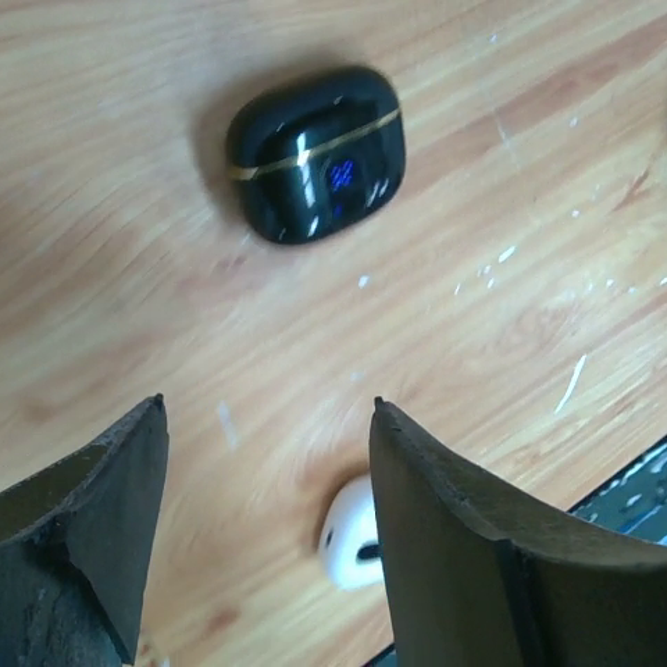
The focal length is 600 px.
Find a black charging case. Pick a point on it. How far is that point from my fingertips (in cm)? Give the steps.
Where the fingertips would meet: pixel (269, 409), depth ≈ 14.9 cm
Black charging case: pixel (314, 135), depth ≈ 15.6 cm
Forward = object depth − fingertip depth = 15.6 − 14.9 = 0.7 cm
Right of the fingertips ≈ 1.2 cm
Down from the fingertips ≈ -7.0 cm
Straight-line distance = √(forward² + right² + down²) = √(0.7² + 1.2² + (-7.0)²) = 7.1 cm
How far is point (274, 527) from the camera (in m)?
0.253
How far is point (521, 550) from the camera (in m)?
0.066
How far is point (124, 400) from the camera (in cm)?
19.2
